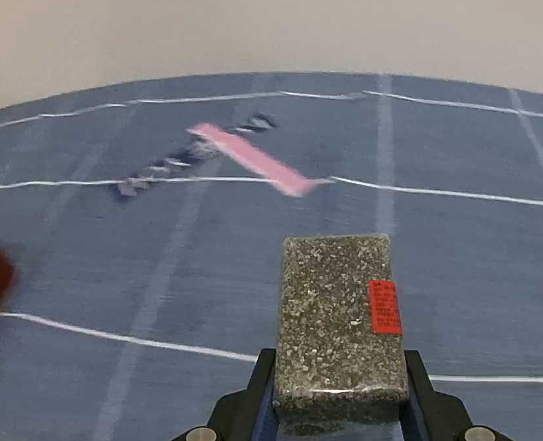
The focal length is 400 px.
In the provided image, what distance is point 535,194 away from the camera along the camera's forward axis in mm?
231

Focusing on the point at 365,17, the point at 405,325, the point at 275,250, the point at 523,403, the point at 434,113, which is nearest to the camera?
the point at 523,403

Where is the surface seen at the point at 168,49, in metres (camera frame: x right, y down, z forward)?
(-0.118, -0.188, 0.407)

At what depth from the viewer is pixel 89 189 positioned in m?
0.305

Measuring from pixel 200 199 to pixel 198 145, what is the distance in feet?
0.216

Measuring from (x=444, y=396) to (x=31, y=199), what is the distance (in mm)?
350

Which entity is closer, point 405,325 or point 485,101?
point 405,325

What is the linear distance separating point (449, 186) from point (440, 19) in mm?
182

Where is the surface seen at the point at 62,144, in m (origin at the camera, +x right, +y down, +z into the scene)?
(-0.217, -0.081, 0.370)

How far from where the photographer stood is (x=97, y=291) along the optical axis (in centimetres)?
23.1

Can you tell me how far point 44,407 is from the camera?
0.594 feet

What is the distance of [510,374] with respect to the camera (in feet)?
0.508

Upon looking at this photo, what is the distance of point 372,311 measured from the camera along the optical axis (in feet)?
0.356

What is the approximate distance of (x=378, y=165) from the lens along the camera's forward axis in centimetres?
26.9

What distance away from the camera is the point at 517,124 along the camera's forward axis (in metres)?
0.288

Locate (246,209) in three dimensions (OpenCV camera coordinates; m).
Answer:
(-0.016, -0.007, 0.257)

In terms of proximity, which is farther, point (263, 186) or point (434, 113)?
point (434, 113)

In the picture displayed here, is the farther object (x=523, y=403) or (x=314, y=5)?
(x=314, y=5)

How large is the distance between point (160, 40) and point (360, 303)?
0.396m

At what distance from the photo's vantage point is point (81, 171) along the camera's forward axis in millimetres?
326

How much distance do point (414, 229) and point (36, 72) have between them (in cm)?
52.0

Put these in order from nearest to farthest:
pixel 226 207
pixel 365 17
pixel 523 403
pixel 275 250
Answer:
pixel 523 403
pixel 275 250
pixel 226 207
pixel 365 17

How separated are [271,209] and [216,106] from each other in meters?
0.154
